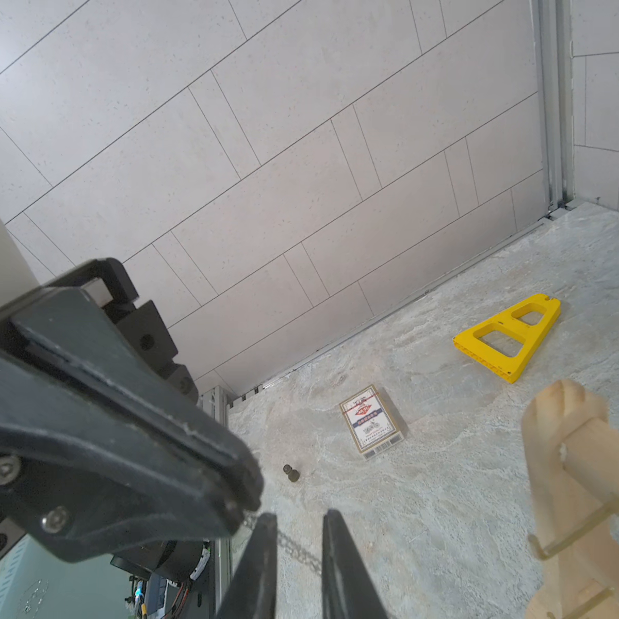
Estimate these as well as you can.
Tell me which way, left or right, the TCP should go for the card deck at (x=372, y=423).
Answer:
Right.
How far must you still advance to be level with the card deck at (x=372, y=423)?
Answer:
About 31.0 cm.
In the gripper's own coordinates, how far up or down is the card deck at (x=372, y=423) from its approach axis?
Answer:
23.4 cm down.
